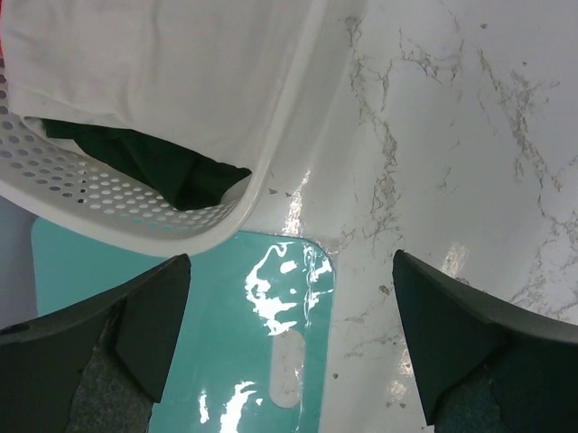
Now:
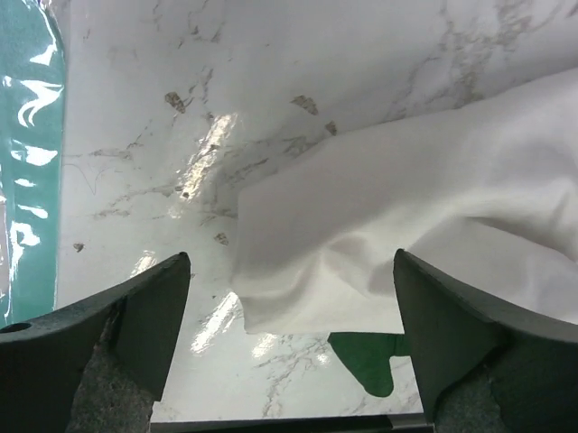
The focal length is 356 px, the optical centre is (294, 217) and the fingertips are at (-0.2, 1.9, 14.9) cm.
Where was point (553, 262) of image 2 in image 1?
out of view
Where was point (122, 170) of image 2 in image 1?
[358, 328]
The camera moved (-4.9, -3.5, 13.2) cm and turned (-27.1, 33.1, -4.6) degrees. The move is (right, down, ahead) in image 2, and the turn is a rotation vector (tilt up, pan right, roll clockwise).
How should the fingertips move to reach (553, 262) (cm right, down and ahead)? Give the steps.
Same point in image 1: out of view, so can't triangulate
Estimated depth ≈ 21.4 cm
Right of the camera ≈ 15.8 cm
Down from the camera ≈ 2.8 cm
Offset = (right, down, depth) - fingertips = (15.8, 2.8, 21.4) - (-0.2, 1.9, 14.9) = (16.0, 0.9, 6.5) cm
Between the fingers? no
